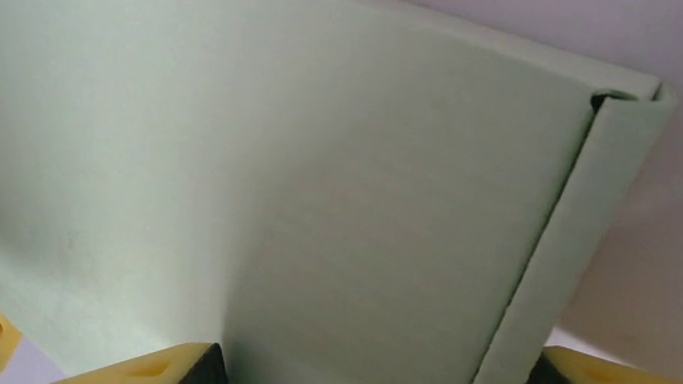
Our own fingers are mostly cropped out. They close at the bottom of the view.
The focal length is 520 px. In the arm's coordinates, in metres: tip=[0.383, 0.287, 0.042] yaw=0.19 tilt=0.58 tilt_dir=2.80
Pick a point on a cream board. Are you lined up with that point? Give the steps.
Cream board: at (352, 188)
Where the gripper would land: (374, 368)
Error right in the picture ≈ 0.000 m
Error up in the picture ≈ 0.034 m
Picture right, in the arm's axes = (cos(yaw), sin(yaw)) = (cos(0.19), sin(0.19)) = (0.982, 0.189)
Picture up, in the arm's axes = (-sin(yaw), cos(yaw)) = (-0.189, 0.982)
Move = error right × picture right + error up × picture up = 0.000 × (0.982, 0.189) + 0.034 × (-0.189, 0.982) = (-0.006, 0.033) m
Target = tip + move = (0.383, 0.287) + (-0.006, 0.033) = (0.377, 0.320) m
Length of the move = √((-0.006)² + 0.033²) = 0.034 m
Lined up (within 0.02 m)? 0.034 ≥ 0.02, so no
